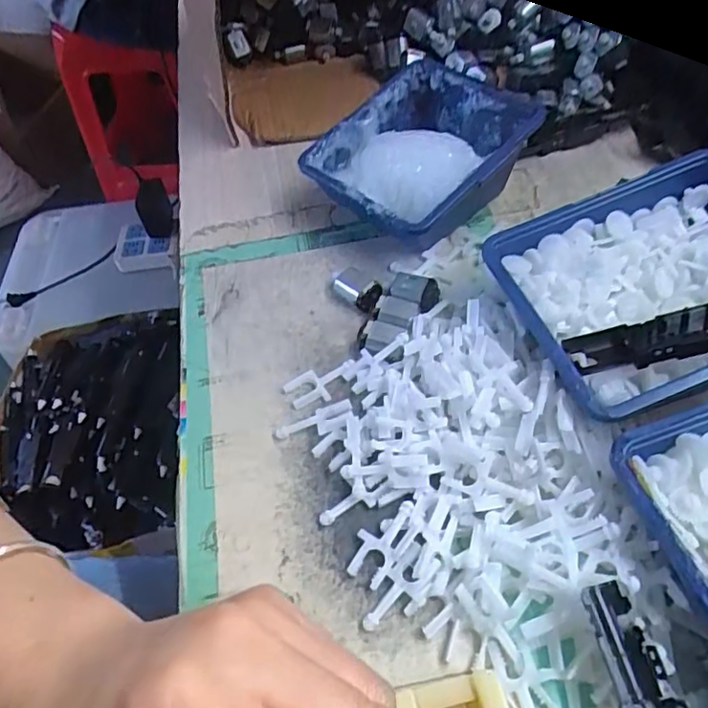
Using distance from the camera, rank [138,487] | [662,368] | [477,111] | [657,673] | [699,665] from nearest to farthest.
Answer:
[657,673] → [699,665] → [662,368] → [477,111] → [138,487]

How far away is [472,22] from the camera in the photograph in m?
0.477

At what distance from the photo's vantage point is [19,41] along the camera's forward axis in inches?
59.03

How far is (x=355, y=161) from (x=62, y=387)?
45.5 centimetres

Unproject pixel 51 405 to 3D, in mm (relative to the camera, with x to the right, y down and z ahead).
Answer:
(-338, 57, 666)

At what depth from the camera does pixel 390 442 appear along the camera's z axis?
0.951ft

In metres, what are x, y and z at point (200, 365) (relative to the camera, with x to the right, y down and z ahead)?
(-0.089, 0.007, 0.347)

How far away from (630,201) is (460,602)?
9.10 inches

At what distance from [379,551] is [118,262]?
32.72 inches

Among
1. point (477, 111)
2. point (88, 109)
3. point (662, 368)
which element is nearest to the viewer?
point (662, 368)

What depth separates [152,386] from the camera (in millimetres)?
670

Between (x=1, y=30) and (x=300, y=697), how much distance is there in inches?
77.48

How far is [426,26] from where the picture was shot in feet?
1.546

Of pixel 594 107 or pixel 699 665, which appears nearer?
pixel 699 665

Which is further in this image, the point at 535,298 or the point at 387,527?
the point at 535,298

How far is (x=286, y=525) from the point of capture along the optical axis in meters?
0.284

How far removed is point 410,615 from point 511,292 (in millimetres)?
167

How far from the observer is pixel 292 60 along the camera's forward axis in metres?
0.567

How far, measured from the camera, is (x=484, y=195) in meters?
0.407

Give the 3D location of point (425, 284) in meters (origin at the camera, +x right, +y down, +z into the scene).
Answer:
(0.042, -0.041, 0.354)

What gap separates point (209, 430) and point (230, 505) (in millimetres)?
45

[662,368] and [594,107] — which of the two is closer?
[662,368]

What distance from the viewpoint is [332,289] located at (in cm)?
37.7
